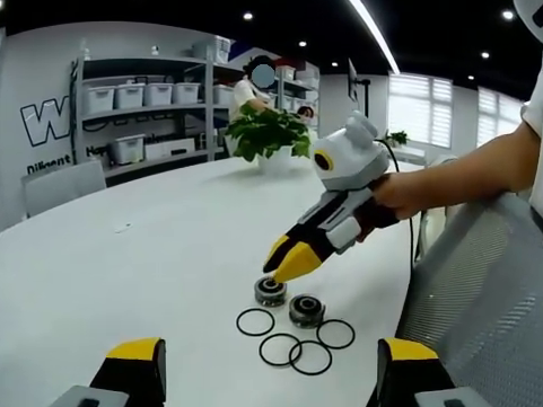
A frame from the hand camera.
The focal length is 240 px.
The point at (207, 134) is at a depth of 2.62 m.
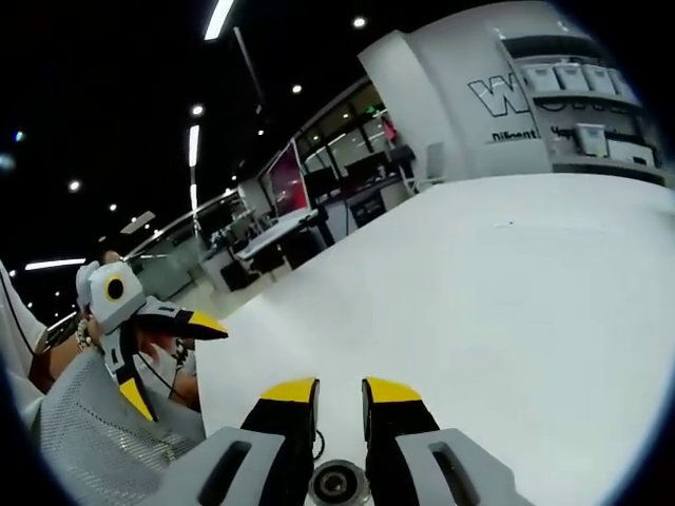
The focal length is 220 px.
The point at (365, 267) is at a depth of 0.44 m.
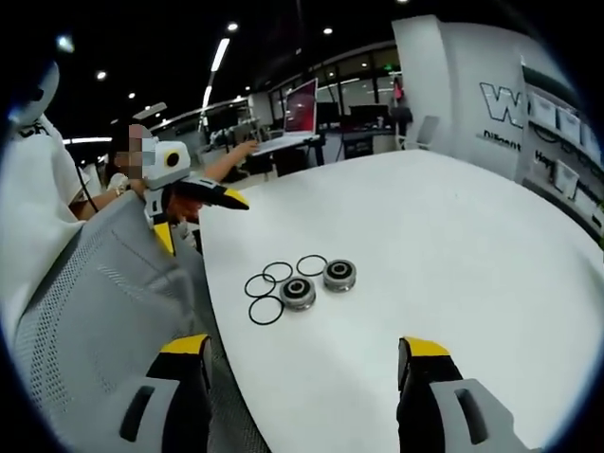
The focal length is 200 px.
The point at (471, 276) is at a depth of 0.20 m.
